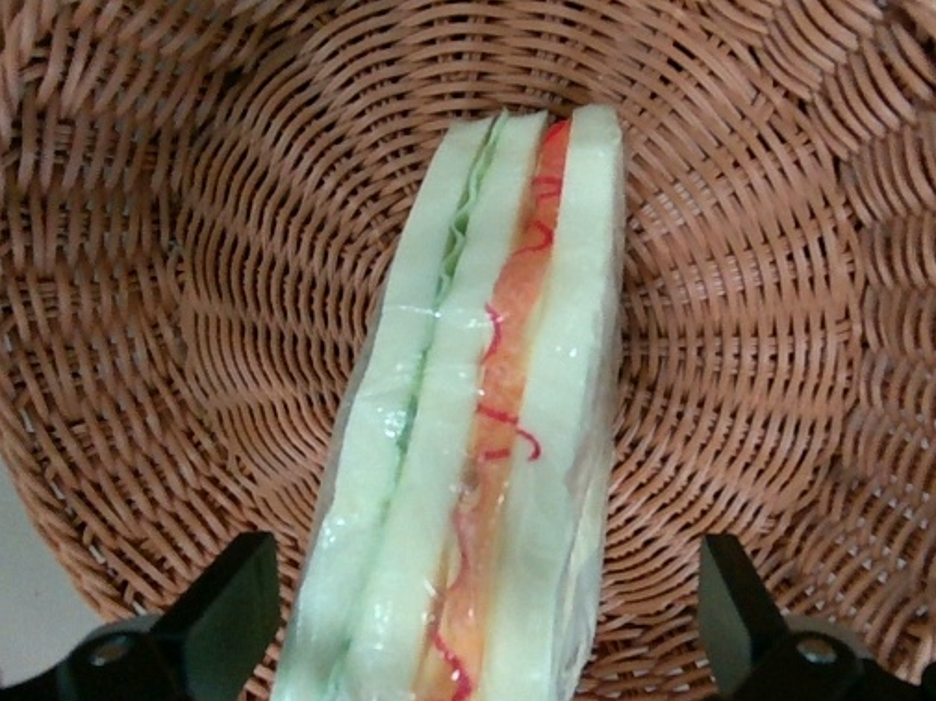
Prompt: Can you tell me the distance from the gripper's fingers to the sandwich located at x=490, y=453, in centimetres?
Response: 3.4 cm

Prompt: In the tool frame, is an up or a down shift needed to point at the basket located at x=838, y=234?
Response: up

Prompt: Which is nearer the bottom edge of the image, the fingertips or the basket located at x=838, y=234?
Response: the fingertips

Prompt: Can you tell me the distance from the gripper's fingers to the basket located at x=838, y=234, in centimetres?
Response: 12.1 cm

